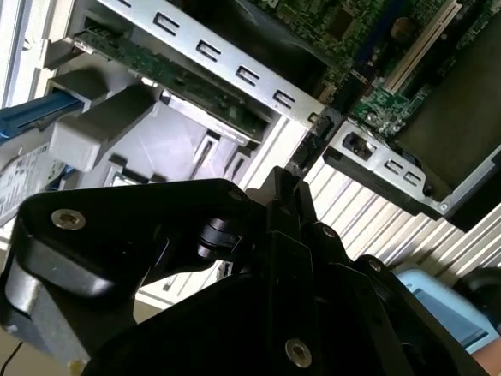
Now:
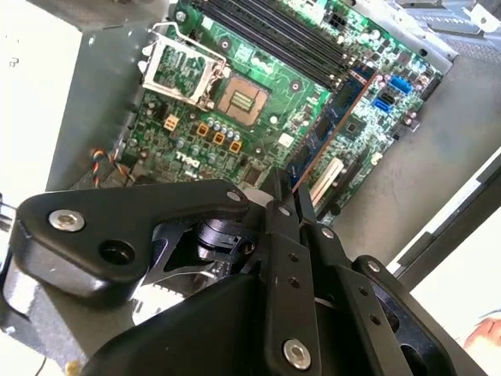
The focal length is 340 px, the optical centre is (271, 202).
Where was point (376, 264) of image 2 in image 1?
on the gripper
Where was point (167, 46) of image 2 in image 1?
out of view
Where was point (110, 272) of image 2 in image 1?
on the gripper
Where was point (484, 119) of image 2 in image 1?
out of view
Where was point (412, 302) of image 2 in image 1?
on the gripper
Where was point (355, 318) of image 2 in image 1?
on the gripper
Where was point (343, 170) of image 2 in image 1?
[459, 14]
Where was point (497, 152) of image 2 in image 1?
out of view
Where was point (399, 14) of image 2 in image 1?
out of view
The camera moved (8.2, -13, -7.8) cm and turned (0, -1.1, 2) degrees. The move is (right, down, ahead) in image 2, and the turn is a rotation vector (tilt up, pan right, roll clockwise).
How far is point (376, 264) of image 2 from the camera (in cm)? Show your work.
Same point in image 1: it moves with the camera, so can't triangulate
Estimated depth ≈ 11.8 cm
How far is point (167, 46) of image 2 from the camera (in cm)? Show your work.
Same point in image 1: out of view, so can't triangulate
Estimated depth ≈ 30.4 cm
